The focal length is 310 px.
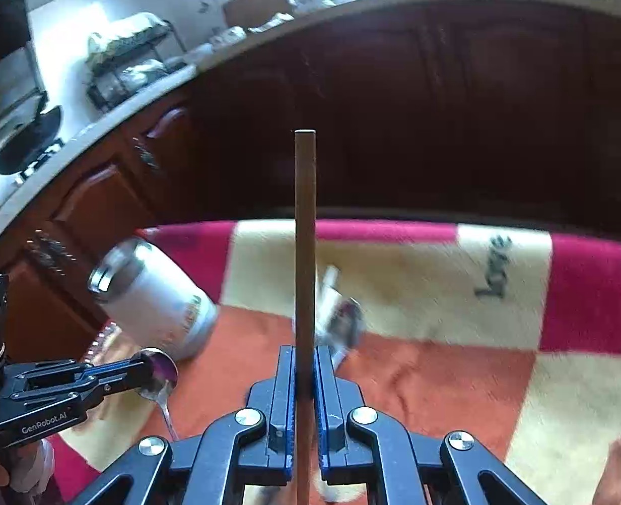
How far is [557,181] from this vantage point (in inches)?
27.02

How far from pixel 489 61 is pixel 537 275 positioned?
0.681 metres

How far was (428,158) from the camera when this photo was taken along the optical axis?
88.6 centimetres

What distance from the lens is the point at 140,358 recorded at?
0.199 meters

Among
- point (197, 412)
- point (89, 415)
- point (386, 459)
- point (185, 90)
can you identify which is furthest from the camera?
point (185, 90)

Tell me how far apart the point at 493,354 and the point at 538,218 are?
869 mm

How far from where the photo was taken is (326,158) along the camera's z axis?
1.067 meters

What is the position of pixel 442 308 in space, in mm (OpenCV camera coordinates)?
(110, 45, 239)

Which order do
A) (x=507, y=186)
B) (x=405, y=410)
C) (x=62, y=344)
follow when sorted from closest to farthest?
(x=405, y=410) < (x=62, y=344) < (x=507, y=186)

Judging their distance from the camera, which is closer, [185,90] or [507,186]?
[507,186]

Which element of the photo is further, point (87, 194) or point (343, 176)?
point (343, 176)

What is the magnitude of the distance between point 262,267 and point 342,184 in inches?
33.26

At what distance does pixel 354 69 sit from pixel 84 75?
4.031 ft

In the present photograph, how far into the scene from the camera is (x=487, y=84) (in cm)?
62.4

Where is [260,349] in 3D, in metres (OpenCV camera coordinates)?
(-0.051, 0.098, 0.304)

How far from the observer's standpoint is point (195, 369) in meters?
0.312

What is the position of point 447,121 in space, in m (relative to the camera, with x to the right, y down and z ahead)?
(0.388, -0.375, 0.766)

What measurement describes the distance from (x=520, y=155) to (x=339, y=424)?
92.9cm

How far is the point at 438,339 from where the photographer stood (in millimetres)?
234

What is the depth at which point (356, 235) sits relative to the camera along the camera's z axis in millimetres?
295

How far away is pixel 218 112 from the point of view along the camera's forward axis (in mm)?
1080

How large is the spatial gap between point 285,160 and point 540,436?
1.141m

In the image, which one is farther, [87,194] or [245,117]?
[245,117]
